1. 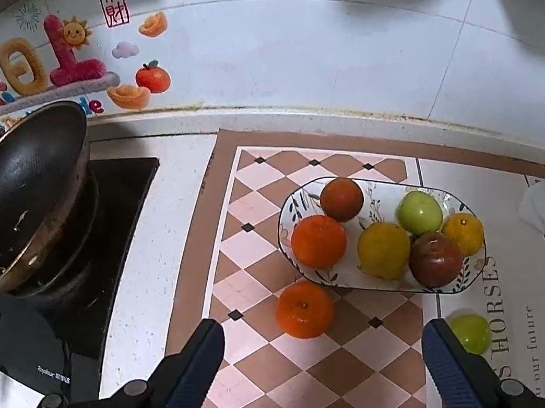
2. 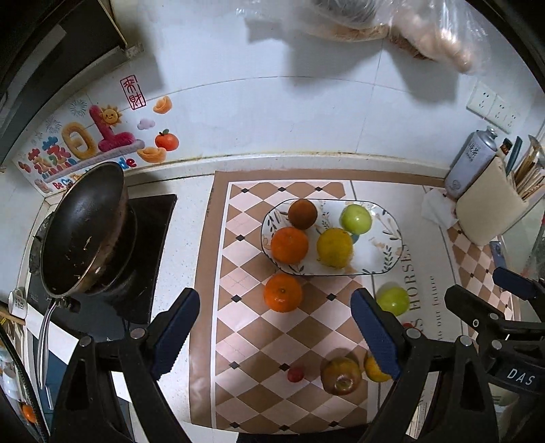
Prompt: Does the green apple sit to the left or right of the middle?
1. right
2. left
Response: 1. right

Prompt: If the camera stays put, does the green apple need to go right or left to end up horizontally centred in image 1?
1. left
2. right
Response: 1. left

